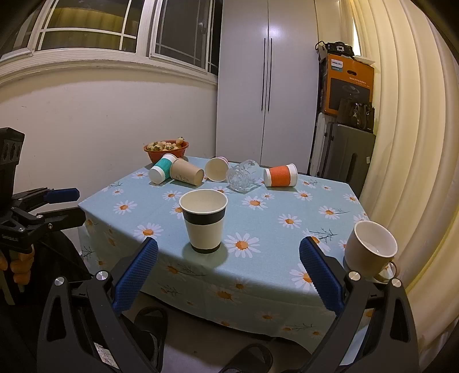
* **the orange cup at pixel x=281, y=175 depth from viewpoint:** 49.5 centimetres.
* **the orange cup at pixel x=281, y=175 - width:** 6.0 centimetres.
